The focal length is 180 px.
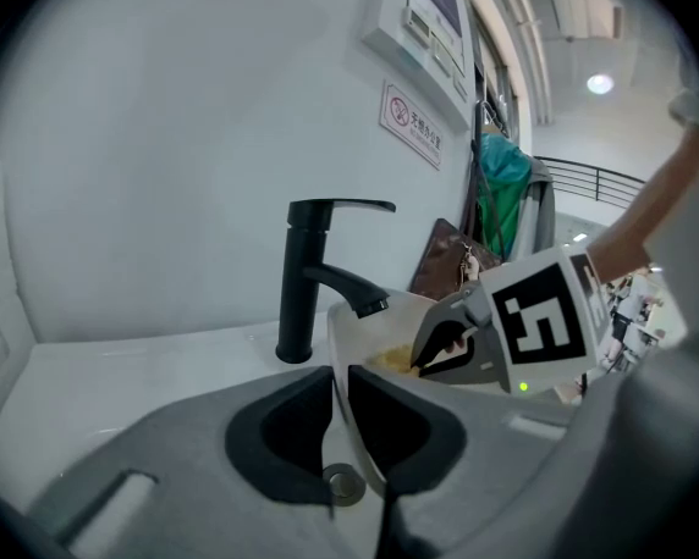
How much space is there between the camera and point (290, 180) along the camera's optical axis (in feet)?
0.761

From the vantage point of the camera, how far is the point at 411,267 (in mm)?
491

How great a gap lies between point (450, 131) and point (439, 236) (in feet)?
1.094

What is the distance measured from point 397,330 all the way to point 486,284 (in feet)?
0.553

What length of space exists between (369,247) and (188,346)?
0.339 m

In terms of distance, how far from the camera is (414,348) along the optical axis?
21.2 cm

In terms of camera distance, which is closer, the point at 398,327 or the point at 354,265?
the point at 398,327

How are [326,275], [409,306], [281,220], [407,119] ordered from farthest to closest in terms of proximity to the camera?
[407,119]
[409,306]
[281,220]
[326,275]

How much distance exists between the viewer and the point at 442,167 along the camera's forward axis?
1.496 ft

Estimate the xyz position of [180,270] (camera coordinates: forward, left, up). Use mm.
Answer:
(174, 203, 11)

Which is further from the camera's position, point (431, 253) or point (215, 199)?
point (431, 253)

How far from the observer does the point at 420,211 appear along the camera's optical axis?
44.3 centimetres

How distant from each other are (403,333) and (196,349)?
278 mm

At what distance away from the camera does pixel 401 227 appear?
0.413 meters

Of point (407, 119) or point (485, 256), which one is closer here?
point (407, 119)

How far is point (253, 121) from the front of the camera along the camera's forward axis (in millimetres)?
172

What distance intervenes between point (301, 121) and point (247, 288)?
0.829 ft

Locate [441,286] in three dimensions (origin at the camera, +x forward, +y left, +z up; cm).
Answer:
(47.0, -24.8, -1.8)

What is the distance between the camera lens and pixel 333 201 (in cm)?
14.0

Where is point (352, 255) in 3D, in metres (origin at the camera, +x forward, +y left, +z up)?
(0.349, -0.006, 0.046)

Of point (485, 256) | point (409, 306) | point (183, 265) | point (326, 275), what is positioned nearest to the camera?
point (326, 275)

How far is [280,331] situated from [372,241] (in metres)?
0.255

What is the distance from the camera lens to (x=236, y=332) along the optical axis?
21.9cm
